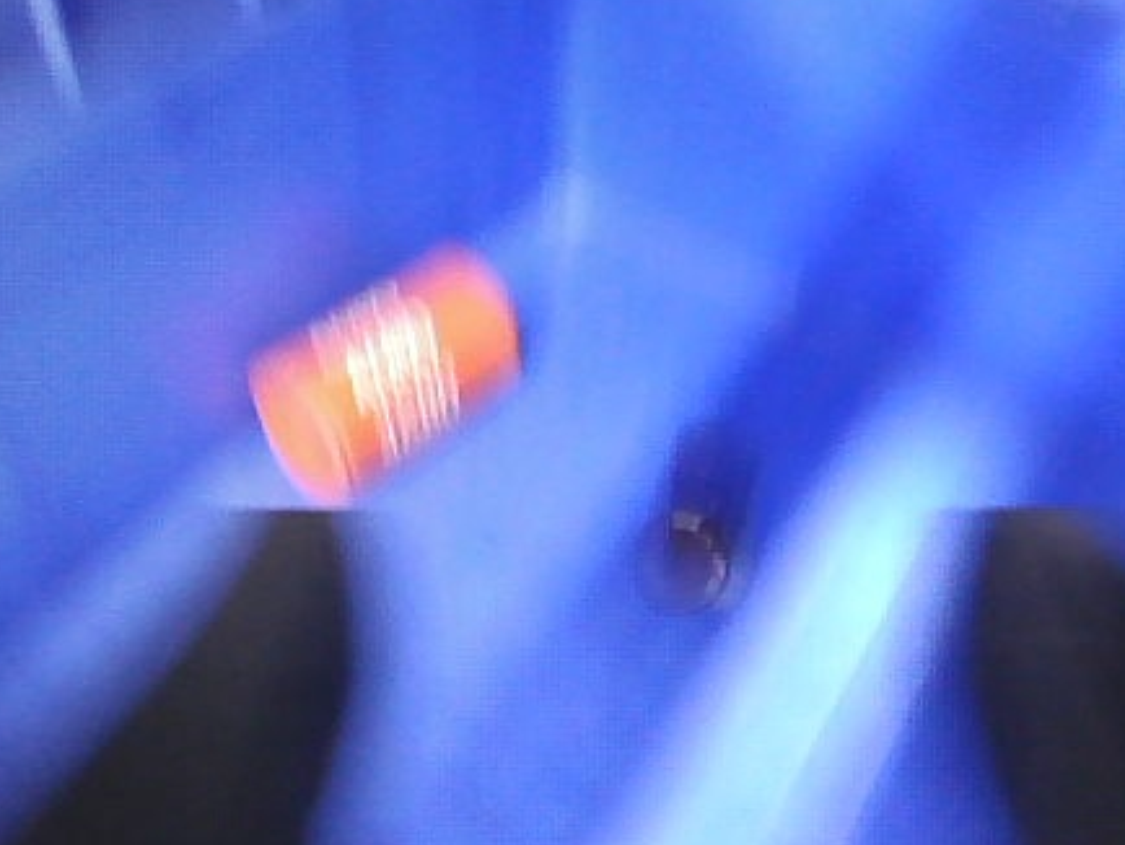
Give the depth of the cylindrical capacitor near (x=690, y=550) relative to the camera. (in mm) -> ~421 millimetres
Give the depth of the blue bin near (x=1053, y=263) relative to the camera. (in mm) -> ~465 millimetres
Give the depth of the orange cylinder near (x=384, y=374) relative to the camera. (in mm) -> ~398 millimetres
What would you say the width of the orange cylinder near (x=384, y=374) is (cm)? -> ~5.3 centimetres
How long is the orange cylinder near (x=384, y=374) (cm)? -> ~9.3 centimetres
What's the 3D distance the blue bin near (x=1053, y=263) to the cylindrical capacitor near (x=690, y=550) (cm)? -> ~16.7 centimetres
